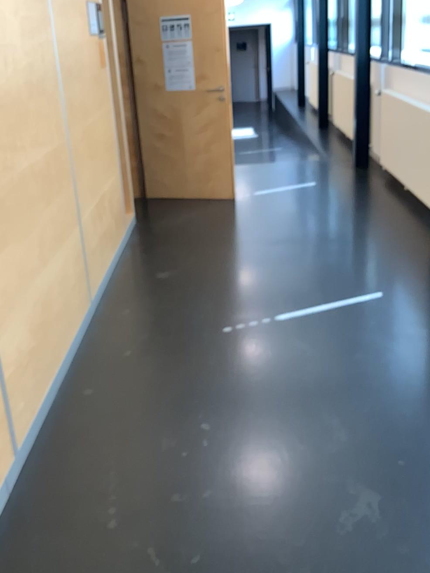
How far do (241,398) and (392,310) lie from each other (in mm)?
1321

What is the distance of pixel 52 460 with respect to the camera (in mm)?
2801

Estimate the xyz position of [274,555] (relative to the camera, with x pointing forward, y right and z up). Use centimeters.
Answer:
(222, 19, -85)

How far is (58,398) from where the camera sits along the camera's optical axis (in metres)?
3.29

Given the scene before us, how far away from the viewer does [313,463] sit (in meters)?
2.68

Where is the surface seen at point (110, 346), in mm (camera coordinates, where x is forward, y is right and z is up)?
(3821, -566, -325)

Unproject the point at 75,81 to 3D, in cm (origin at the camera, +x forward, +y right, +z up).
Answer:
(429, -85, 125)

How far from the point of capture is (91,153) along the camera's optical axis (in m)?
4.75

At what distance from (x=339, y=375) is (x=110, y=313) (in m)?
1.53

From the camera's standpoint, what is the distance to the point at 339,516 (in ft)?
7.82

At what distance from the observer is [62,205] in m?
3.78

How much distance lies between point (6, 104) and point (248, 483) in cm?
177

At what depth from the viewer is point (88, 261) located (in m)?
4.44

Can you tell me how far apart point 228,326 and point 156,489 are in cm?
153

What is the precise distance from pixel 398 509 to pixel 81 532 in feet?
3.54

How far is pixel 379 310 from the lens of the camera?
13.5 ft

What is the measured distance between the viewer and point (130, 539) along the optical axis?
2.33 meters
